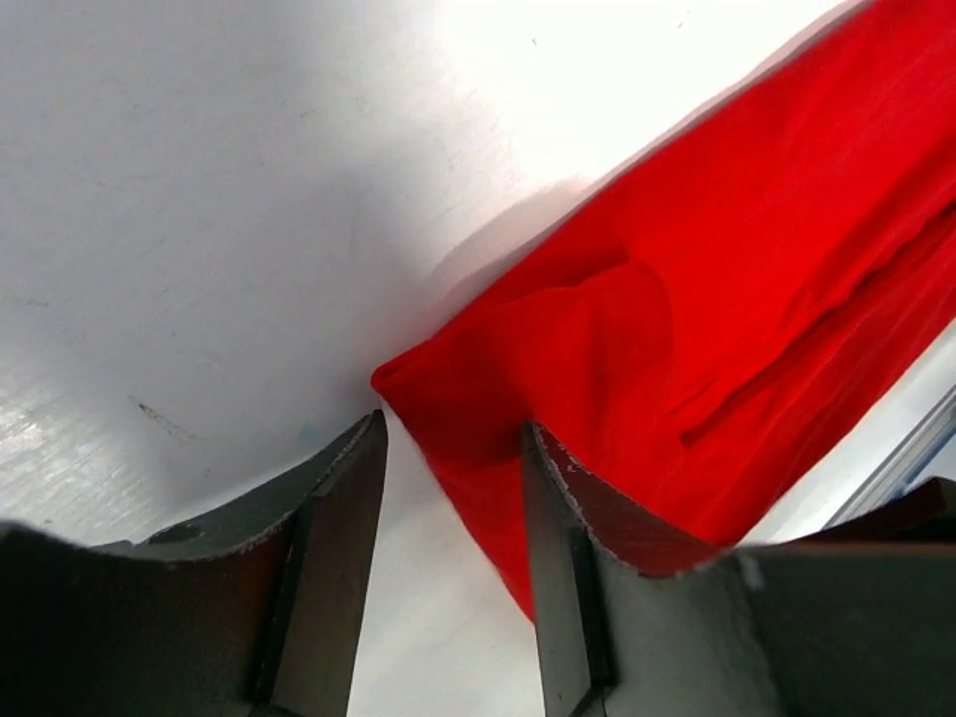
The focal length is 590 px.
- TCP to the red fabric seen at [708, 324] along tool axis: 0.060 m
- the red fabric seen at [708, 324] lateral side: right
